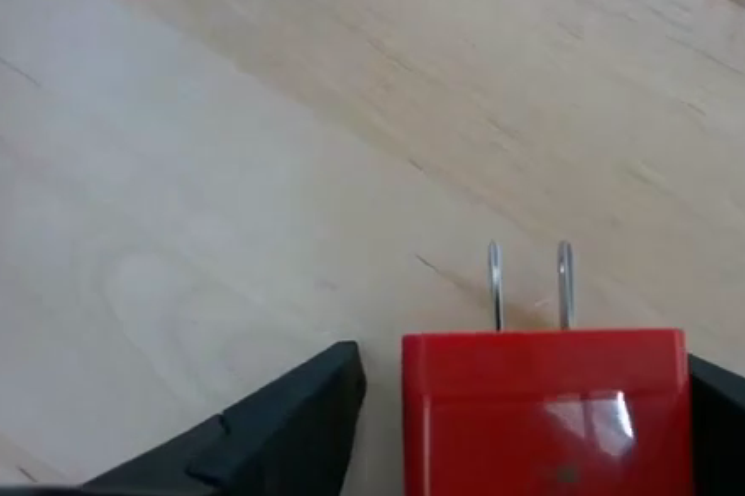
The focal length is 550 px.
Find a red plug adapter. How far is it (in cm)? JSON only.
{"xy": [547, 434], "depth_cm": 6.7}
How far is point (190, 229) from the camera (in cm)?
7.7
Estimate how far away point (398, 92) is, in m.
0.08
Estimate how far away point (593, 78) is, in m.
0.08
